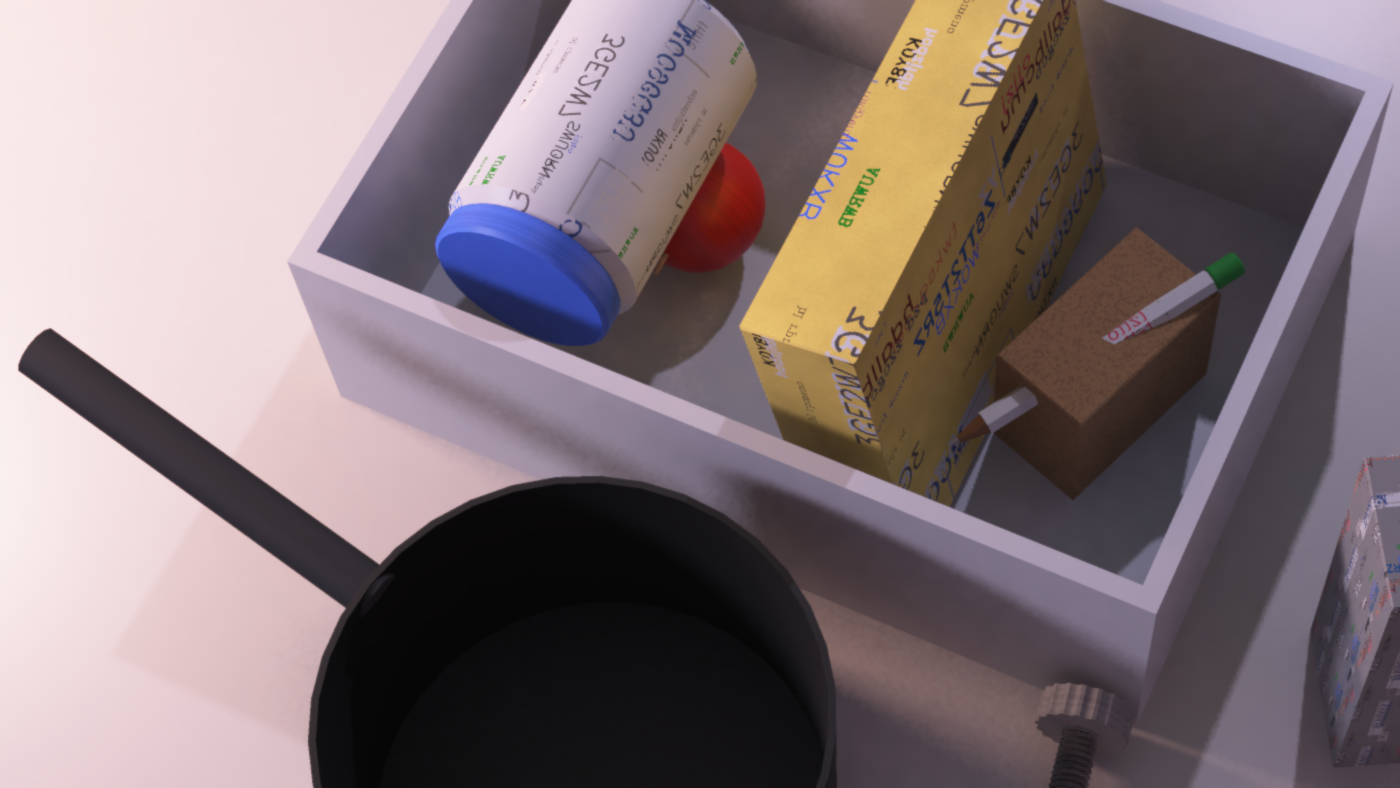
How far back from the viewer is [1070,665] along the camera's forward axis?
44.77 inches

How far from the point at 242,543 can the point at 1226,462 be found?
1.407 feet

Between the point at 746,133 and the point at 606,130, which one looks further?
the point at 746,133

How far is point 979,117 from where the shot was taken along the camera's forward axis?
1.103 meters

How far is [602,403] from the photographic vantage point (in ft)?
3.705

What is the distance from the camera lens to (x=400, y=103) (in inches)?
46.75

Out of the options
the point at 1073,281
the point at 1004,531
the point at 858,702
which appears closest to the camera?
the point at 1004,531

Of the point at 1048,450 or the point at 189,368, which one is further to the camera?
the point at 189,368

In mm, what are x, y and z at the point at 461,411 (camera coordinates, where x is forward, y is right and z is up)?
(1209, -102, -8)

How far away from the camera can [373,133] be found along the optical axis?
3.876ft

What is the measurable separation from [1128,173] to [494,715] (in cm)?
38.0

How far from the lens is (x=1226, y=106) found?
47.66 inches

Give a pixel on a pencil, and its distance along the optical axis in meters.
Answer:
[1119, 334], 1.162 meters

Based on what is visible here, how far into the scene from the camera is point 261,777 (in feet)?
3.871

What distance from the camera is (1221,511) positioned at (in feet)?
3.798

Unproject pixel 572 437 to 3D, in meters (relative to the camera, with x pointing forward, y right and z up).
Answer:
(1.175, -0.053, -0.018)

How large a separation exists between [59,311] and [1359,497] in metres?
0.597

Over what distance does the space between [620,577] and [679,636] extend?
0.124 feet
